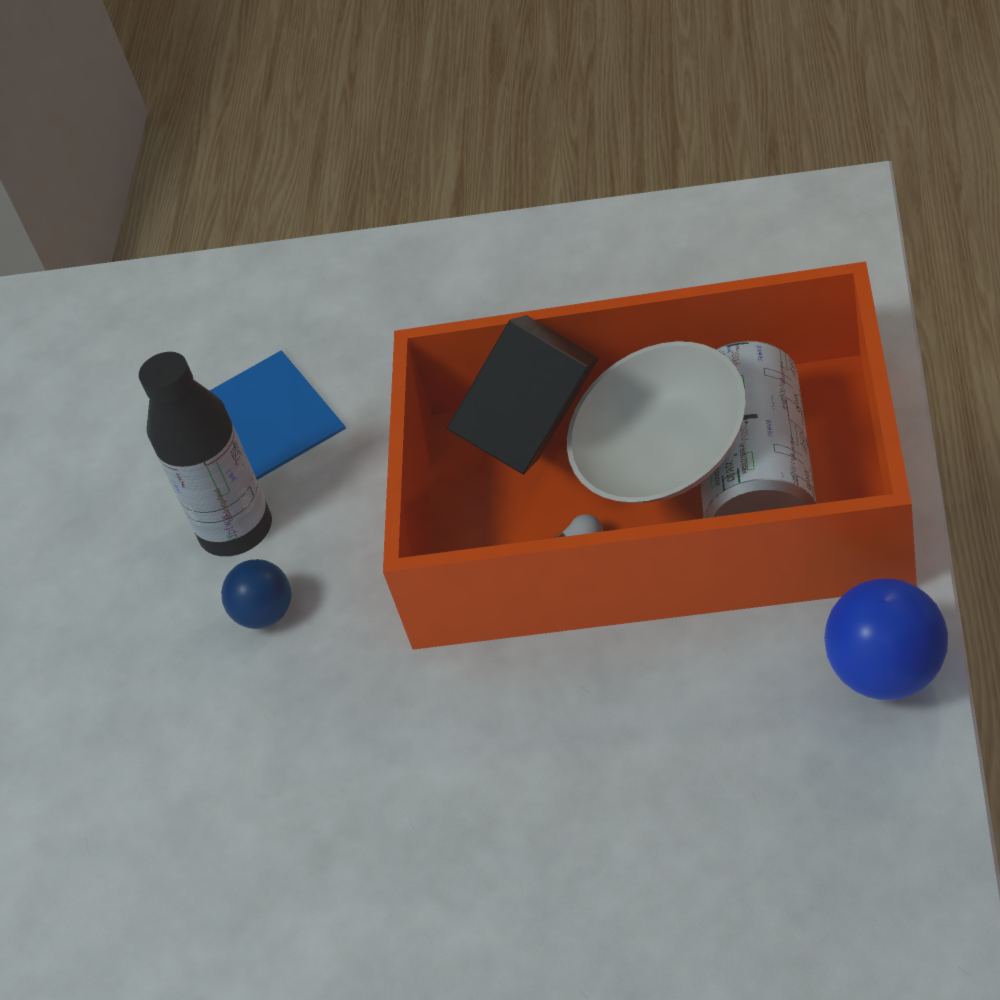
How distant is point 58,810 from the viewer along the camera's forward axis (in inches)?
45.66

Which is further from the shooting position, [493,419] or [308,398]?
[308,398]

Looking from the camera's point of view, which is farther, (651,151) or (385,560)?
(651,151)

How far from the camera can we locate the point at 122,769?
1170 millimetres

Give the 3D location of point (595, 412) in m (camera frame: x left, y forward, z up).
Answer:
(-0.058, 1.193, 0.053)

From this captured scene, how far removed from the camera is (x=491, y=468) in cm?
126.7

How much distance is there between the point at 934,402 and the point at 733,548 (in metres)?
1.35

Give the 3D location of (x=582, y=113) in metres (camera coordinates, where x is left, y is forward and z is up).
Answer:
(-0.122, 2.910, 0.570)

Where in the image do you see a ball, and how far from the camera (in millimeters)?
[256, 594], 1190 millimeters

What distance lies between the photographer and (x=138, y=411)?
4.505ft

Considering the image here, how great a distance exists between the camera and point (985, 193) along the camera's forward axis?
2628 mm

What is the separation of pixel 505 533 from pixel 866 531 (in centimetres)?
23.7

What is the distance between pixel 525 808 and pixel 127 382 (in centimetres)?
48.1

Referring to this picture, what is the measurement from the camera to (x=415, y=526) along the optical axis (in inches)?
47.25

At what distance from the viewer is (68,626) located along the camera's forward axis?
125.4 cm

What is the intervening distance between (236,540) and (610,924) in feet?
1.22

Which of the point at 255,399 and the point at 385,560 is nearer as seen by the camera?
the point at 385,560

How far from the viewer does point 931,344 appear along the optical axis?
8.095 ft
